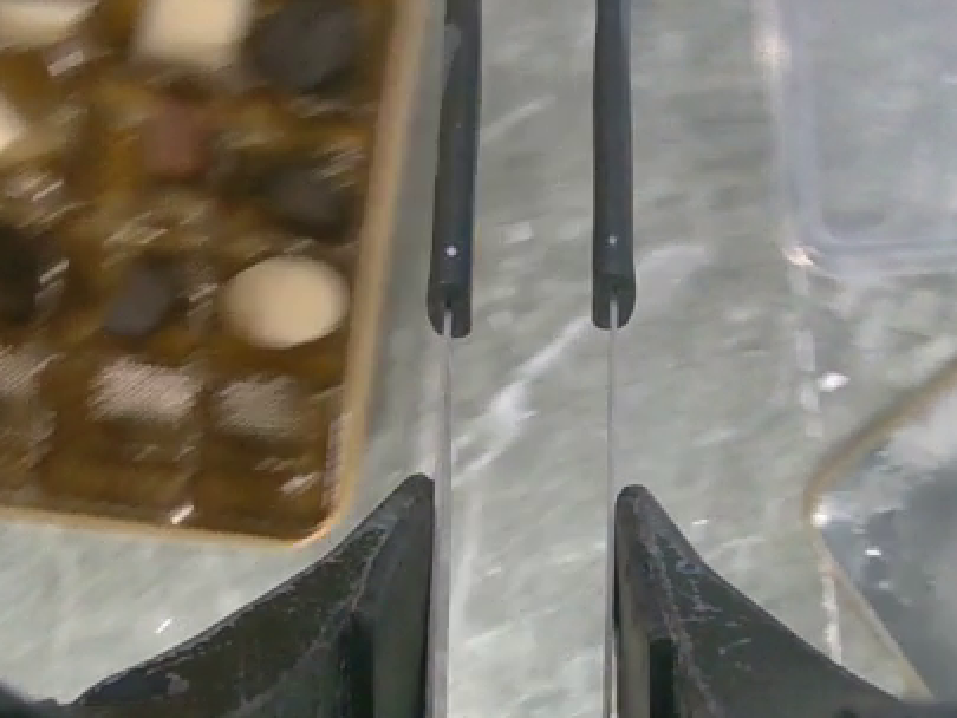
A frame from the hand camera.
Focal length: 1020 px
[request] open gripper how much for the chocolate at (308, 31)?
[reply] 3.5 cm
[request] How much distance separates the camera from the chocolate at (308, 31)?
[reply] 30.2 cm
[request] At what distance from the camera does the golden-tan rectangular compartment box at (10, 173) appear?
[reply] 28.6 cm
